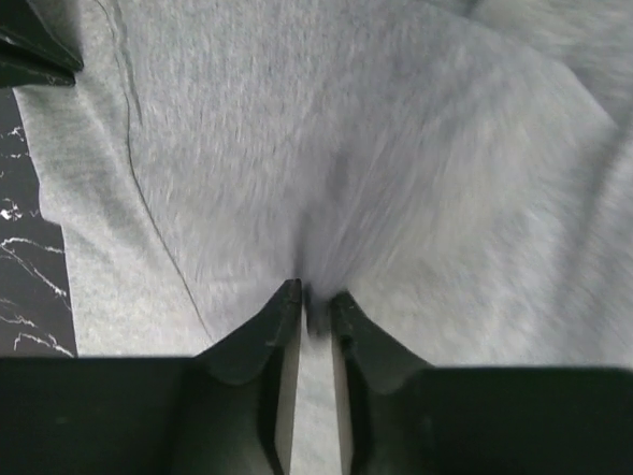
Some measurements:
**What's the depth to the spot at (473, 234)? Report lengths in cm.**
Approximately 14.9 centimeters.

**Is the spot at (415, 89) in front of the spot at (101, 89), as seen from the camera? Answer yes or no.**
Yes.

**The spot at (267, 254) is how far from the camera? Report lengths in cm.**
Approximately 18.2 centimeters.

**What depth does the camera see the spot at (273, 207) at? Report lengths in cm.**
Approximately 17.3 centimeters.

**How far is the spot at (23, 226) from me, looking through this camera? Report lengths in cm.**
Approximately 25.2 centimeters.

